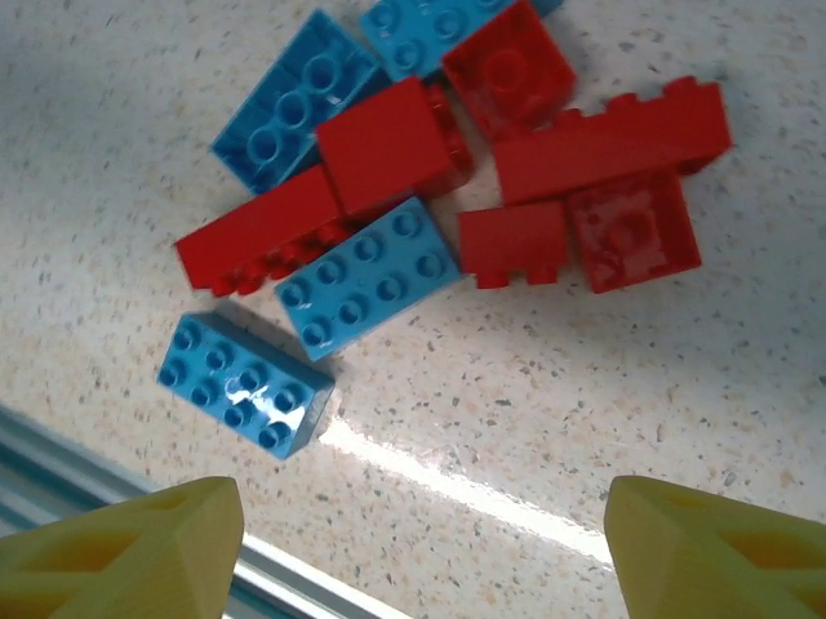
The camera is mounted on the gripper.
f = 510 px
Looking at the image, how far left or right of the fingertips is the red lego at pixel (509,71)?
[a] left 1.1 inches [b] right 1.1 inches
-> [b]
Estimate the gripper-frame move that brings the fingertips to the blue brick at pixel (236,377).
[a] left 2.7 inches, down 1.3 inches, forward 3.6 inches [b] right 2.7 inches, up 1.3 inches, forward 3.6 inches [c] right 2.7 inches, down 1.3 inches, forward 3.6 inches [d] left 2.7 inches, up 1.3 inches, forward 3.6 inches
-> [a]
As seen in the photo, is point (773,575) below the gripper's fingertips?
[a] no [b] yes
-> [b]
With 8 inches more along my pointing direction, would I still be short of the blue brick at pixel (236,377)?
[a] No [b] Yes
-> [a]
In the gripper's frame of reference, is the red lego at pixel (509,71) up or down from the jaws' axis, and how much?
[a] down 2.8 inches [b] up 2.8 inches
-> [b]
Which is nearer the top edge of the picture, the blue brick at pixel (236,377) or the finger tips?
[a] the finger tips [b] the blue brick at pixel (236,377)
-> [b]
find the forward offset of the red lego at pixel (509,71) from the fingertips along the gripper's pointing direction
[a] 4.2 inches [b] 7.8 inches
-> [a]
